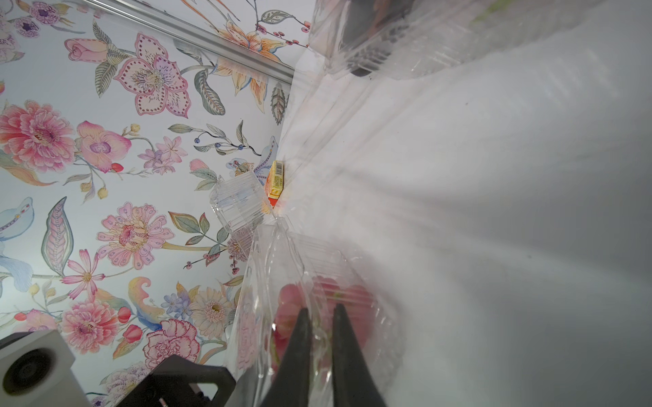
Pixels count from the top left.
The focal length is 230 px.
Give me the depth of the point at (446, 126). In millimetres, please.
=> It's roughly 117mm from the lens.
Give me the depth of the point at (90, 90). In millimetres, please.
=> It's roughly 491mm from the lens.
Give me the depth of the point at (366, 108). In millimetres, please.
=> It's roughly 197mm from the lens.
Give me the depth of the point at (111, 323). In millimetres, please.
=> It's roughly 552mm from the lens.
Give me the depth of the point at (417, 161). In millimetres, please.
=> It's roughly 132mm from the lens.
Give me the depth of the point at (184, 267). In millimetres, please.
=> It's roughly 595mm from the lens.
